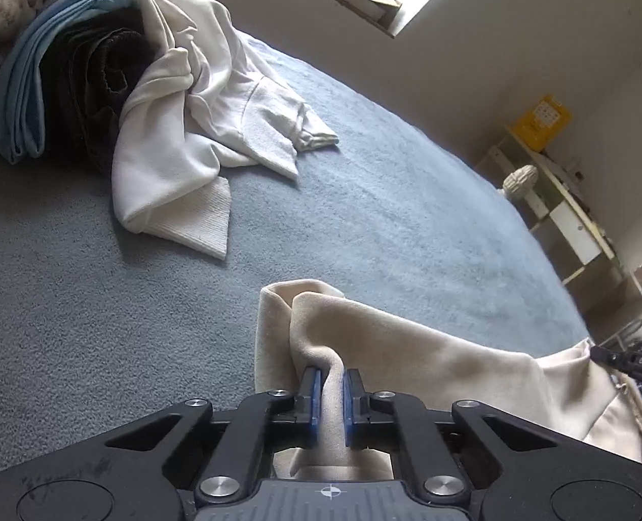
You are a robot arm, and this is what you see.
For this image, determine the depth of the spot at (x=115, y=89).
[A] 4.3 cm
[B] 18.9 cm
[C] 9.0 cm
[D] 39.7 cm
[B] 18.9 cm
At what distance from the camera does the spot at (x=510, y=191) appear?
[A] 107.0 cm
[B] 75.0 cm
[A] 107.0 cm
Depth comparison between the spot at (x=112, y=182) and the spot at (x=496, y=73): which is farther?
[A] the spot at (x=496, y=73)
[B] the spot at (x=112, y=182)
[A] the spot at (x=496, y=73)
How much distance lies between the spot at (x=474, y=326) and the spot at (x=115, y=89), point to point?
[A] 12.6 cm
[B] 7.5 cm
[C] 35.8 cm
[D] 21.2 cm
[C] 35.8 cm
Which is nearer to us in this shot, the spot at (x=474, y=326) or the spot at (x=495, y=68)?
[A] the spot at (x=495, y=68)
[B] the spot at (x=474, y=326)
[B] the spot at (x=474, y=326)
